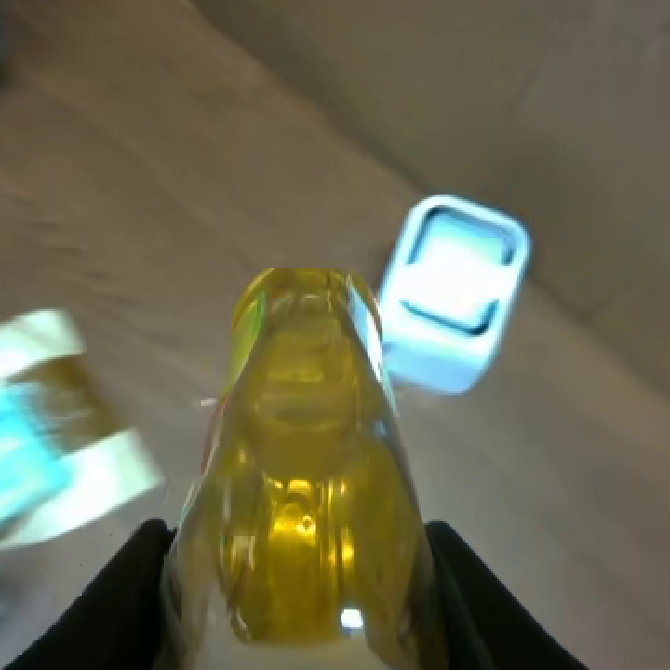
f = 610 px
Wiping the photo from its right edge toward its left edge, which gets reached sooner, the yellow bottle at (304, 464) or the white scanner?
The white scanner.
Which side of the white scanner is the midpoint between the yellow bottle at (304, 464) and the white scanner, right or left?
Left.
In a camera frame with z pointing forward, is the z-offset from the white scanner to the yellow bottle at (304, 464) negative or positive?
Negative.
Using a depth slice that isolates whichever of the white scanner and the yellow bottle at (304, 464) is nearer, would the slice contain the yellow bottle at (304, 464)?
Yes.
